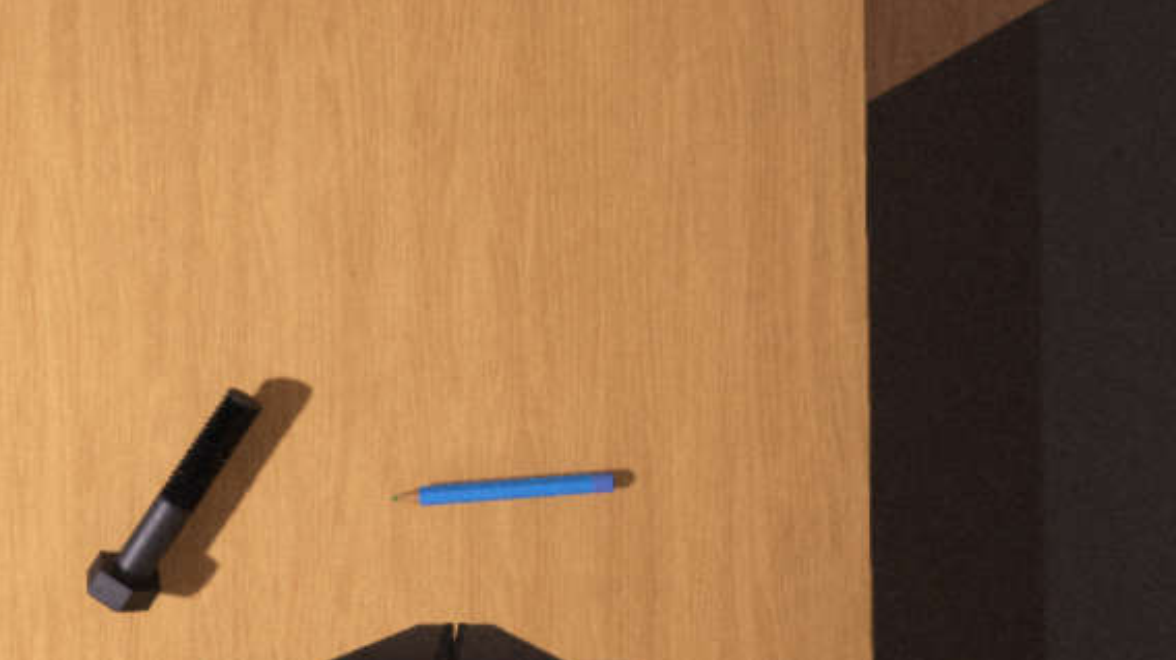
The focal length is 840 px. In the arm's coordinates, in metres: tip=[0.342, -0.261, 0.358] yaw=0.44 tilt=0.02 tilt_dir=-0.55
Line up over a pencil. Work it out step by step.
Pencil: pixel (510, 489)
Spot straight below the gripper: (490, 414)
Offset right in the image ≈ 0.010 m
Offset up in the image ≈ -0.037 m
Image right, in the arm's axes = (cos(yaw), sin(yaw)) = (cos(0.44), sin(0.44)) = (0.905, 0.426)
Image up, in the arm's axes = (-sin(yaw), cos(yaw)) = (-0.426, 0.905)
Move = offset right × image right + offset up × image up = 0.010 × (0.905, 0.426) + (-0.037) × (-0.426, 0.905) = (0.025, -0.029) m
Goal = tip + move = (0.342, -0.261) + (0.025, -0.029) = (0.367, -0.290) m
Distance to move = √(0.025² + (-0.029)²) = 0.038 m
Lined up before moving (within 0.02 m)? 0.038 ≥ 0.02, so no
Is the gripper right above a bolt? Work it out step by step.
Bolt: pixel (174, 505)
Spot straight below the gripper: (490, 414)
Offset right in the image ≈ -0.152 m
Offset up in the image ≈ -0.042 m
Image right, in the arm's axes = (cos(yaw), sin(yaw)) = (cos(0.44), sin(0.44)) = (0.905, 0.426)
Image up, in the arm's axes = (-sin(yaw), cos(yaw)) = (-0.426, 0.905)
Move = offset right × image right + offset up × image up = -0.152 × (0.905, 0.426) + (-0.042) × (-0.426, 0.905) = (-0.120, -0.103) m
Goal = tip + move = (0.342, -0.261) + (-0.120, -0.103) = (0.222, -0.364) m
Distance to move = √((-0.120)² + (-0.103)²) = 0.158 m
Lined up (within 0.02 m)? 0.158 ≥ 0.02, so no
